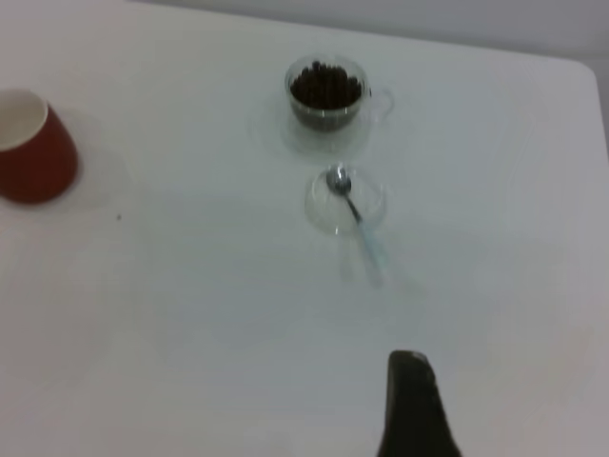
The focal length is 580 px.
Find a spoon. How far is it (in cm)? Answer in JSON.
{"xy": [337, 176], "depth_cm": 60.6}
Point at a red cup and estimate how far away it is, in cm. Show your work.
Position in the image: (39, 157)
Endpoints: (39, 96), (39, 202)
Apparent span = 202 − 96 = 106 px
Physical span ≈ 9.9 cm
Distance = focal length × physical span / apparent span = 580 × 9.9 / 106 = 54.2 cm
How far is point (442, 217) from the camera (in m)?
0.586
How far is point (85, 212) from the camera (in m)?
0.574
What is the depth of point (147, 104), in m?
0.649
